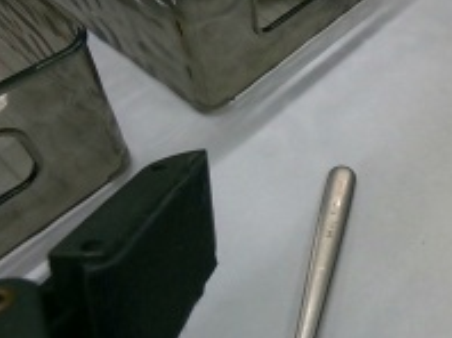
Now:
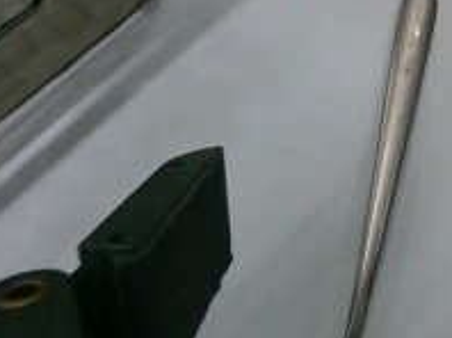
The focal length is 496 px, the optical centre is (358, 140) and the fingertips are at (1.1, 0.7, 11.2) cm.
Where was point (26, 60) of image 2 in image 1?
[8, 224]
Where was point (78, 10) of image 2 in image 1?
[60, 183]
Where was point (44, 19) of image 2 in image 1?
[32, 192]
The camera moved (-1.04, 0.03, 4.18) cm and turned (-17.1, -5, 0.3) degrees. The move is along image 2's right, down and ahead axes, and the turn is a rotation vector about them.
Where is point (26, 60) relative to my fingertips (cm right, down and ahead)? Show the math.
Same point in image 1: (8, 224)
Lens distortion: small
Corrected for the turn = (8, 224) rotated by (17.1, 5, -0.3) degrees = (71, 76)
Shift in x = 71 − 26 = 45 px
Pixels from centre = 71 − 358 = -287 px
Depth = (focal length × move right − pixels from centre × move ahead) ÷ shift = (496 × (-1.04) − (-287) × 4.18) ÷ 45 = (-515.84 − (-1199.66)) ÷ 45 = 683.82 ÷ 45 = 15.2 cm
Right of the camera = (x − centre x) × depth ÷ focal length = (26 − 358) × 15.2 ÷ 496 = -10.2 cm
Down from the camera = (y − centre y) × depth ÷ focal length = (60 − 140) × 15.2 ÷ 496 = -2.5 cm
Offset = (right, down, depth) − fingertips = (-10.2, -2.5, 15.2) − (1.1, 0.7, 11.2) = (-11.3, -3.2, 4.0) cm
Is that point where the fingertips would close? no
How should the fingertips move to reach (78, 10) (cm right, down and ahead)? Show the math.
Same point in image 1: (60, 183)
Lens distortion: small
Corrected for the turn = (60, 183) rotated by (17.1, 5, -0.3) degrees = (111, 36)
Shift in x = 111 − 78 = 33 px
Pixels from centre = 111 − 358 = -247 px
Depth = (focal length × move right − pixels from centre × move ahead) ÷ shift = (496 × (-1.04) − (-247) × 4.18) ÷ 33 = (-515.84 − (-1032.46)) ÷ 33 = 516.62 ÷ 33 = 15.7 cm
Right of the camera = (x − centre x) × depth ÷ focal length = (78 − 358) × 15.7 ÷ 496 = -8.9 cm
Down from the camera = (y − centre y) × depth ÷ focal length = (10 − 140) × 15.7 ÷ 496 = -4.1 cm
Offset = (right, down, depth) − fingertips = (-8.9, -4.1, 15.7) − (1.1, 0.7, 11.2) = (-10.0, -4.8, 4.5) cm
Is that point where the fingertips would close? no
